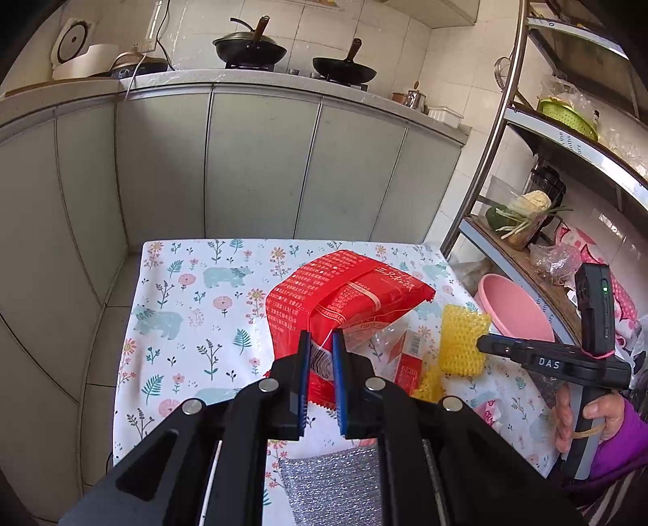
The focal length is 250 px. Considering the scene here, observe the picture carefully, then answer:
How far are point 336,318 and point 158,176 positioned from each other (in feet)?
3.185

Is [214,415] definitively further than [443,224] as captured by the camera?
No

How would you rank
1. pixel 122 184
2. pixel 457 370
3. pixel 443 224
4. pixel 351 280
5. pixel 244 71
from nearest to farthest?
pixel 351 280 < pixel 457 370 < pixel 244 71 < pixel 122 184 < pixel 443 224

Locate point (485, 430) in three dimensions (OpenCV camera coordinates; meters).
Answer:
(0.047, 0.045, 0.050)

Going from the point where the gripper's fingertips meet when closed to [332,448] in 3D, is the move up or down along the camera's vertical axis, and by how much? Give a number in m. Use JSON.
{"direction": "down", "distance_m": 0.112}

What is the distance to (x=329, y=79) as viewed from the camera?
35.17 inches

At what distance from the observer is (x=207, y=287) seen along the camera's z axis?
282 mm

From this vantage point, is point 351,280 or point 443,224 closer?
point 351,280

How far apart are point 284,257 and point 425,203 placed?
110.2cm

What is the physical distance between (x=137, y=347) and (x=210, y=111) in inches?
32.42

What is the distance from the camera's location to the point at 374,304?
0.133 m

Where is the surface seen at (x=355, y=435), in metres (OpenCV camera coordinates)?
(0.010, 0.049, 0.064)

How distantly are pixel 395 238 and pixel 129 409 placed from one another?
1.347m

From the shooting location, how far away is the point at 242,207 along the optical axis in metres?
0.961

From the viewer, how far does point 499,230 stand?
0.577 meters

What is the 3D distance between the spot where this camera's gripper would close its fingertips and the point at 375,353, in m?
0.138

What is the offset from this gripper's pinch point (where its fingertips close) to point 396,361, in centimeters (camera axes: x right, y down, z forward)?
(7.1, 4.7, 8.9)

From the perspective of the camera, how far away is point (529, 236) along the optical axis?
0.547 meters

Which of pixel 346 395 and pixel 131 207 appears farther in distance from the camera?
pixel 131 207

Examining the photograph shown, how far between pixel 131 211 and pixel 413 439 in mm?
1132

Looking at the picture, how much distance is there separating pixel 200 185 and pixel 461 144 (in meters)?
1.242

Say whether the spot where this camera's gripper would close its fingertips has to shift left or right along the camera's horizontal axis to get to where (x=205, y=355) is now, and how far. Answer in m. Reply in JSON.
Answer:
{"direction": "left", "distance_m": 0.114}

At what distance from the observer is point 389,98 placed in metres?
1.240

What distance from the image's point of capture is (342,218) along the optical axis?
114.2cm

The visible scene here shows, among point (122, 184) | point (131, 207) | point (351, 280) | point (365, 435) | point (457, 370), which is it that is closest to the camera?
point (365, 435)

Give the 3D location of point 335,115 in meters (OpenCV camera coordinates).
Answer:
(0.051, -0.606, 0.807)

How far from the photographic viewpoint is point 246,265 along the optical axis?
326mm
